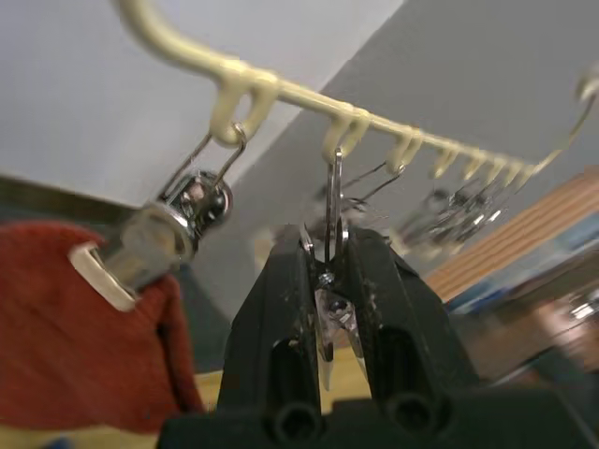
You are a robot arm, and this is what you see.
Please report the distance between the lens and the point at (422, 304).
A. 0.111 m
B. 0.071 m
B
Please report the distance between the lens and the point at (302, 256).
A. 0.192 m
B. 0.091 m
B
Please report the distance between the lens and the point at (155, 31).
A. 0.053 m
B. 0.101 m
B
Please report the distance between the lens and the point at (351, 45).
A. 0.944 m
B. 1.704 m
A
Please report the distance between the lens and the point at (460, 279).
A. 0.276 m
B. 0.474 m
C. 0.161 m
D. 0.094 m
B
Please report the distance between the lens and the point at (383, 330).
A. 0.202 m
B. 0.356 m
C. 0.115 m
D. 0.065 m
D
